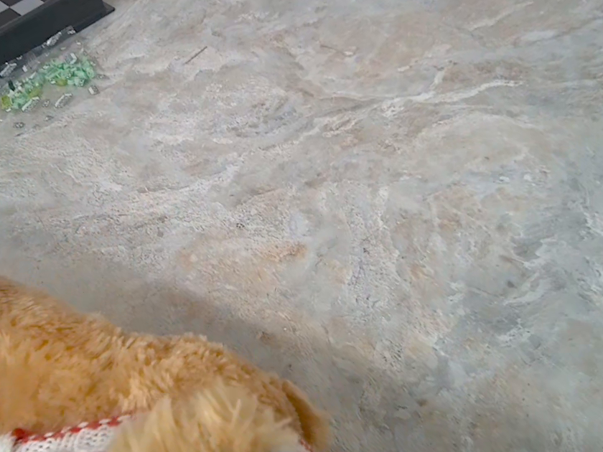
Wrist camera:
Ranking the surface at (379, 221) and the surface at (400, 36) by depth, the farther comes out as the surface at (400, 36).
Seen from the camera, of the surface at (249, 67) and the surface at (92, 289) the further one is the surface at (249, 67).
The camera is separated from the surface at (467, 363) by 28.9 centimeters.
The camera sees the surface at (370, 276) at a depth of 32.3 centimeters.
